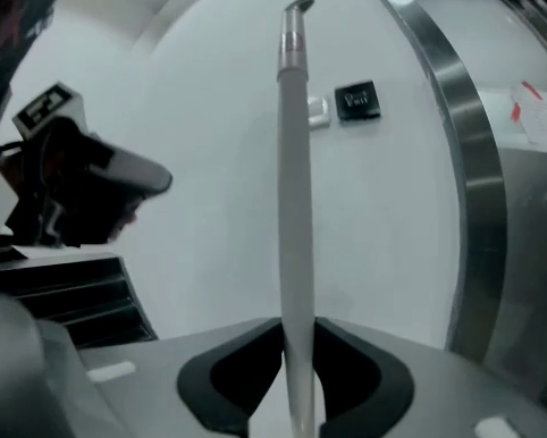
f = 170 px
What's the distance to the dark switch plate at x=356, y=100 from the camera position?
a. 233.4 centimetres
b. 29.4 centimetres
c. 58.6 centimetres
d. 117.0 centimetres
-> b
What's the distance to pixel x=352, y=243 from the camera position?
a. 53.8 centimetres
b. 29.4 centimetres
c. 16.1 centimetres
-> b
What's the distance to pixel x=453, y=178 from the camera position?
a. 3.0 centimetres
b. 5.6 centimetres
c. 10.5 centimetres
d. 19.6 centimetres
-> d
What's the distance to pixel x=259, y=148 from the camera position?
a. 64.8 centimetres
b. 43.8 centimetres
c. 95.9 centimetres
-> b
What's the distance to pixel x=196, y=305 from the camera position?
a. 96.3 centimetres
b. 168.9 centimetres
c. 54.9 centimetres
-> c
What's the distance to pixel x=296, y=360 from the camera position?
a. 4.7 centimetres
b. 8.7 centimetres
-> b
